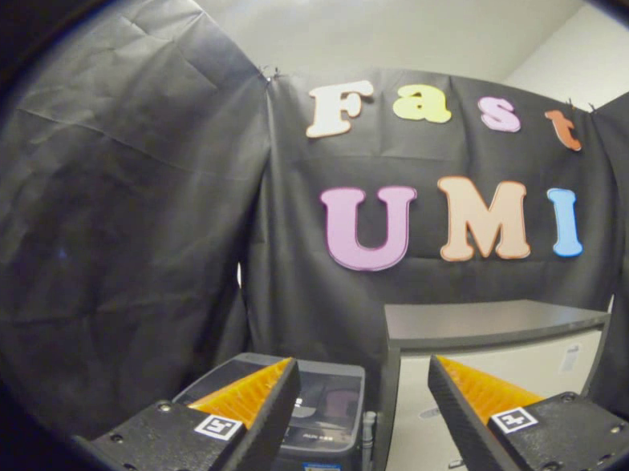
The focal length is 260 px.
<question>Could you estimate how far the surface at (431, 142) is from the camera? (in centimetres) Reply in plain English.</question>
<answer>The range from the camera to the surface at (431, 142) is 75.9 cm.</answer>
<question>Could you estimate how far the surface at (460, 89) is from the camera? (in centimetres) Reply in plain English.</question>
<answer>The range from the camera to the surface at (460, 89) is 80.7 cm.</answer>
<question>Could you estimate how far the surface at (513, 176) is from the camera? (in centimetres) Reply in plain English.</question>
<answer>The range from the camera to the surface at (513, 176) is 66.6 cm.</answer>
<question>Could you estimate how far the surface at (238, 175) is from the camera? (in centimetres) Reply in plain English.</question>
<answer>The range from the camera to the surface at (238, 175) is 77.6 cm.</answer>
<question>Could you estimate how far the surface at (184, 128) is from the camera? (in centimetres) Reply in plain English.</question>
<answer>The range from the camera to the surface at (184, 128) is 58.0 cm.</answer>
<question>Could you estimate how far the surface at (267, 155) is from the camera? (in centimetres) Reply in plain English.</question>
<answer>The range from the camera to the surface at (267, 155) is 86.5 cm.</answer>
